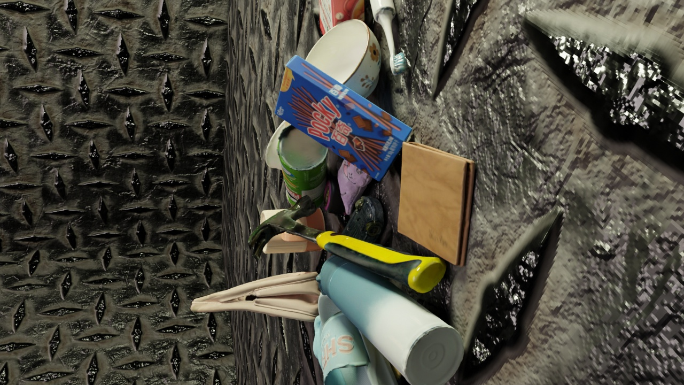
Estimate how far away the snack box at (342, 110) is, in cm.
56.8
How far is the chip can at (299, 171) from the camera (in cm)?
75.1
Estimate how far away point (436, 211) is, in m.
0.474
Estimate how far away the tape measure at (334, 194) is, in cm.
73.4
